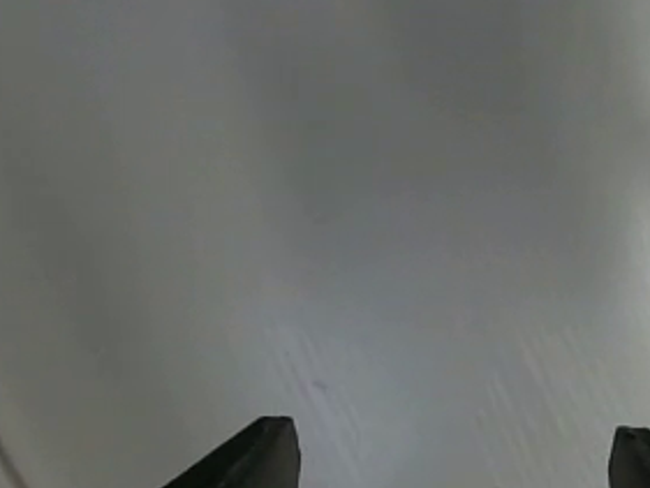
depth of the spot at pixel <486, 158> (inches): 11.2
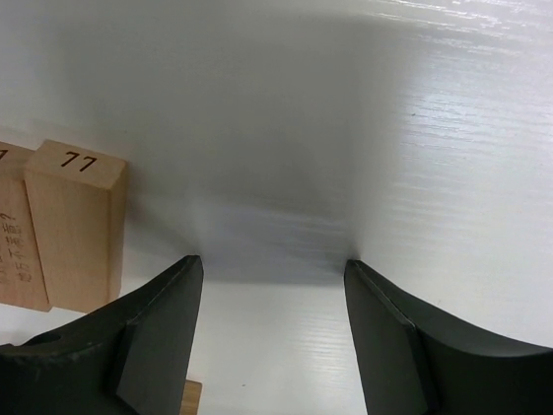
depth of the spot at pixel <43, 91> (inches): 4.1
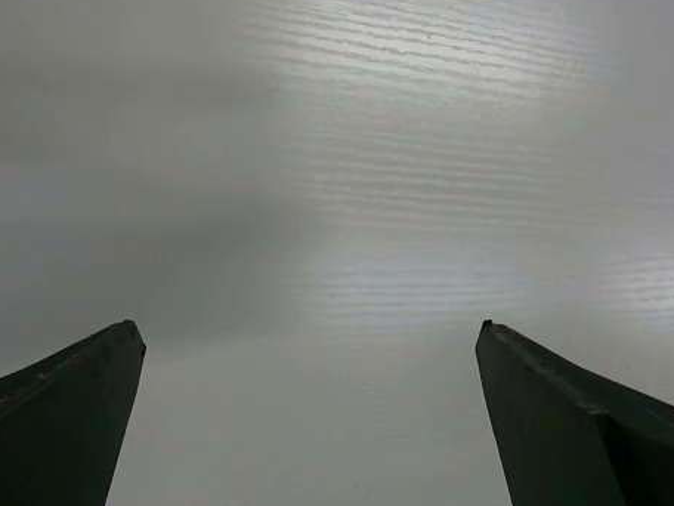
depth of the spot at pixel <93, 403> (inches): 4.7
